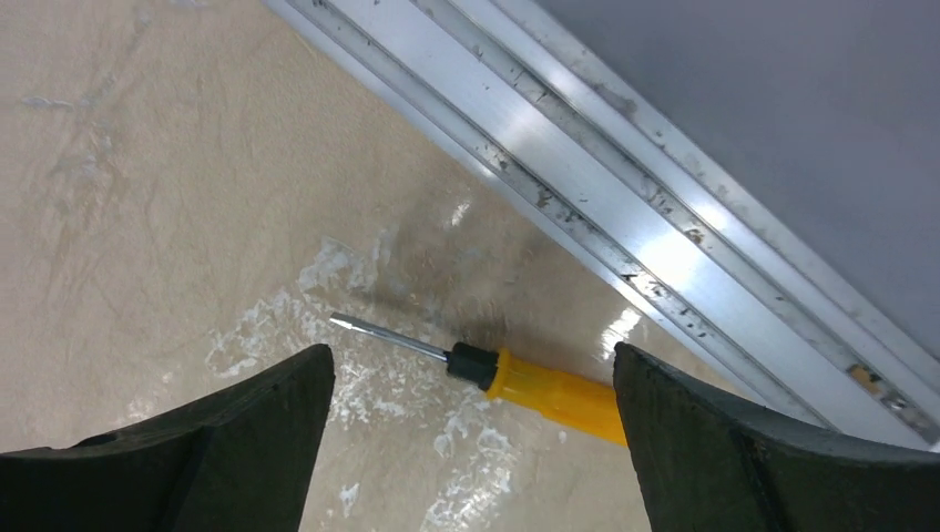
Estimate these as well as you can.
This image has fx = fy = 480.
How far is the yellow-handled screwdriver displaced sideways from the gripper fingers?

1.4 inches right

